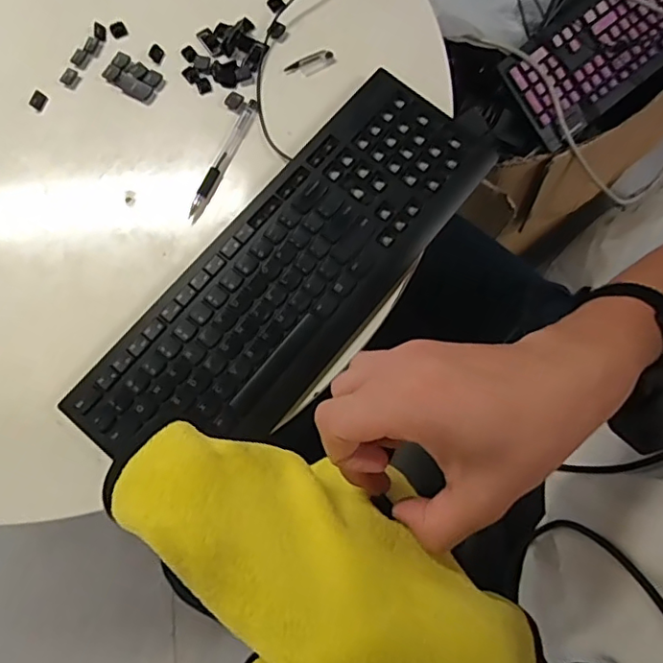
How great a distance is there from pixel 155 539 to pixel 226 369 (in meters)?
0.21

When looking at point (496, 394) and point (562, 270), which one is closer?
point (496, 394)

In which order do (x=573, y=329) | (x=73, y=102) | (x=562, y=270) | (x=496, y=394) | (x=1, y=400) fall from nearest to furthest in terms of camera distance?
(x=496, y=394) → (x=573, y=329) → (x=1, y=400) → (x=73, y=102) → (x=562, y=270)

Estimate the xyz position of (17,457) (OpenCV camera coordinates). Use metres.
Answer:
(-0.255, 0.101, 0.459)

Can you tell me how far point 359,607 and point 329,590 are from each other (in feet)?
0.04

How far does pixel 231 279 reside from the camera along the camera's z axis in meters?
0.47

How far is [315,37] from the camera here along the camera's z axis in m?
0.56

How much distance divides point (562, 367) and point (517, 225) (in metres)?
0.73

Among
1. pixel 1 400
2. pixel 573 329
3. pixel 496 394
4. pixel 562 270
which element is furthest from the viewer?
pixel 562 270

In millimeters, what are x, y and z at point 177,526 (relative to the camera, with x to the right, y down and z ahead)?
(-71, 89, 264)

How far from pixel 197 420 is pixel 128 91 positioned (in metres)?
0.33

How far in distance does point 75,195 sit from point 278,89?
0.721 ft

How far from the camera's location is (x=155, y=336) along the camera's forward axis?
46.4 centimetres

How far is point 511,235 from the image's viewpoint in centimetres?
100.3

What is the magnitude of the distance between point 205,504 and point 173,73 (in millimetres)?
437

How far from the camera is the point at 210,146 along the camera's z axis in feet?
1.72

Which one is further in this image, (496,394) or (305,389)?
(305,389)

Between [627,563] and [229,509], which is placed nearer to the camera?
[229,509]

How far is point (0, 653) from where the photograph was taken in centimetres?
116.6

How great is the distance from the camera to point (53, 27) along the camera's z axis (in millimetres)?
569

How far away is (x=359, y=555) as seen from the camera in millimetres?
270

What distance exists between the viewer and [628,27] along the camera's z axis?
77.8 cm

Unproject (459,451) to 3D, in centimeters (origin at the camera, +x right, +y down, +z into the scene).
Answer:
(6.1, 5.7, 27.5)
